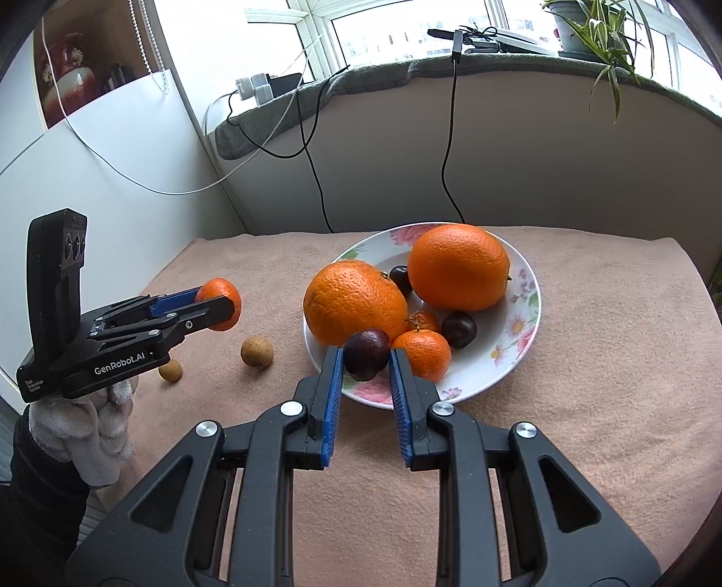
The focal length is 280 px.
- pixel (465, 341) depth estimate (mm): 178
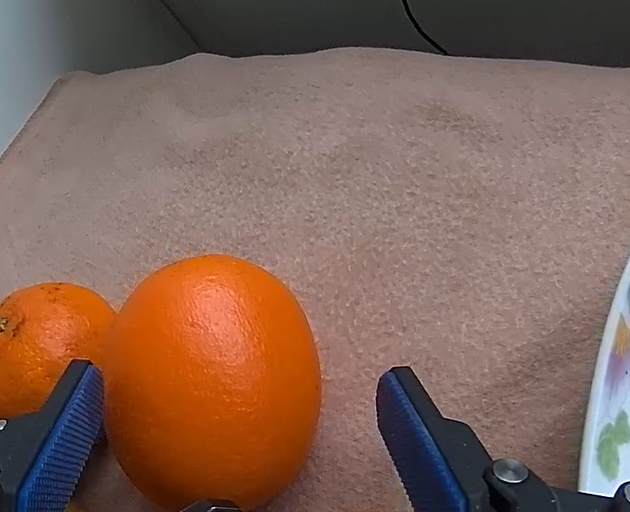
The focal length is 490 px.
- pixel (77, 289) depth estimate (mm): 181
